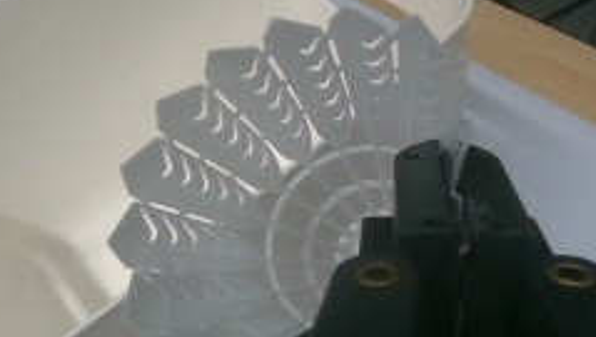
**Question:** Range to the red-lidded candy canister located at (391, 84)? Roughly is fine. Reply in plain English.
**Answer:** I can't see the red-lidded candy canister here.

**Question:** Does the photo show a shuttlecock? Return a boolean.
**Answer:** True

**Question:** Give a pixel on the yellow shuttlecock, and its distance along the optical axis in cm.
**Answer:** The camera can't see the yellow shuttlecock from here.

